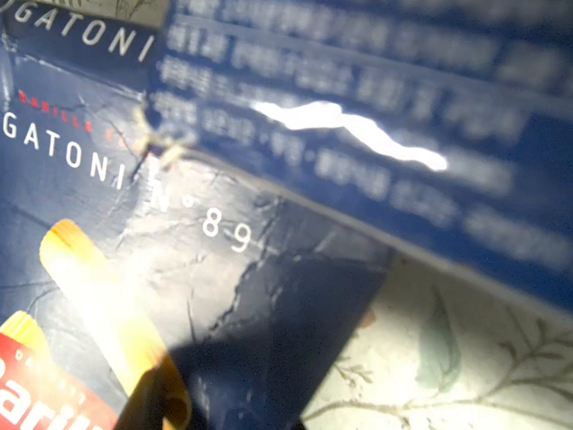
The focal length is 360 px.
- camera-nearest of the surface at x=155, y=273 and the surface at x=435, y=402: surface at x=155, y=273
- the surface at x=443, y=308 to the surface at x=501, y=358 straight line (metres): 0.018
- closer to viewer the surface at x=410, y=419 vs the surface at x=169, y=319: surface at x=169, y=319
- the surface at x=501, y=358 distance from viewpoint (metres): 0.123
